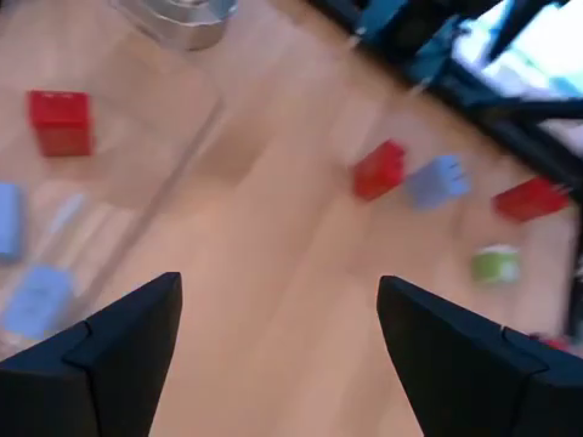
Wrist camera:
How much jaw opening does the lilac block at 436,183 require?
(1) 30 millimetres
(2) 60 millimetres
(2) 60 millimetres
What's the as-the-crow-flies distance from the red block at 58,109 to the lilac block at 436,183?
(1) 381 millimetres
(2) 36 millimetres
(3) 79 millimetres
(4) 174 millimetres
(1) 381 millimetres
From where this photo was taken, how far away is the red block at 58,109?
(1) 212 millimetres
(2) 302 millimetres
(3) 149 millimetres
(4) 430 millimetres
(2) 302 millimetres
